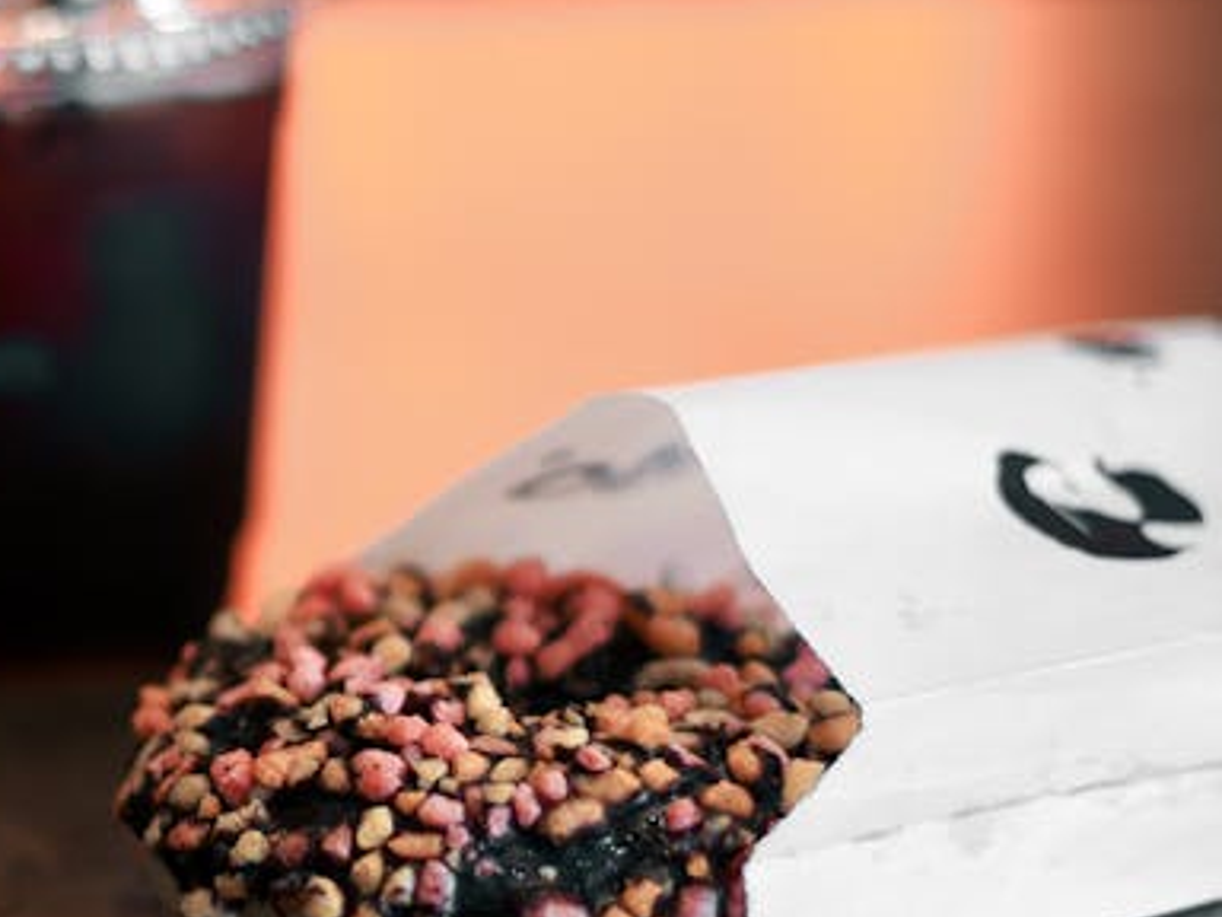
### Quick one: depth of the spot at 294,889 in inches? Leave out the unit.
28.4

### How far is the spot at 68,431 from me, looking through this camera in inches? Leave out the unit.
34.3

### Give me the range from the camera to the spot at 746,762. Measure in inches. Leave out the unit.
28.6

